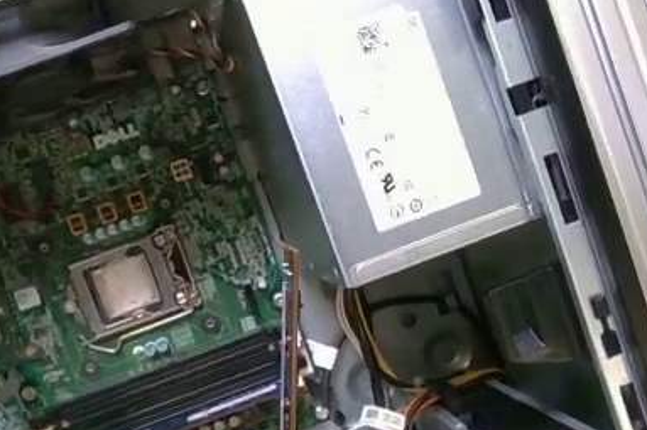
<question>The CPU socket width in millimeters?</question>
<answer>66</answer>
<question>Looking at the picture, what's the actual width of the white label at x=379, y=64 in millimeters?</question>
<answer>42</answer>
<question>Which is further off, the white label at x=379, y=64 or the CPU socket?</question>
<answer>CPU socket</answer>
